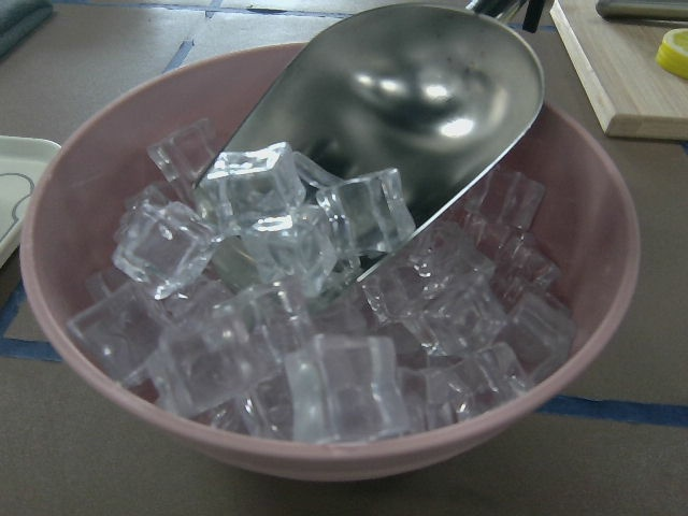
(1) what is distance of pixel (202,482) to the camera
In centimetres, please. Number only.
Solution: 19.5
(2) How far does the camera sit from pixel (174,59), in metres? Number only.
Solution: 0.428
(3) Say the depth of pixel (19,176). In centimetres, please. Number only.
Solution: 31.9
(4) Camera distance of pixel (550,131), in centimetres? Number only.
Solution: 20.6
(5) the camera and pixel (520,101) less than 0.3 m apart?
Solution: Yes
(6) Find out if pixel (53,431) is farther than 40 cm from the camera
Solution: No
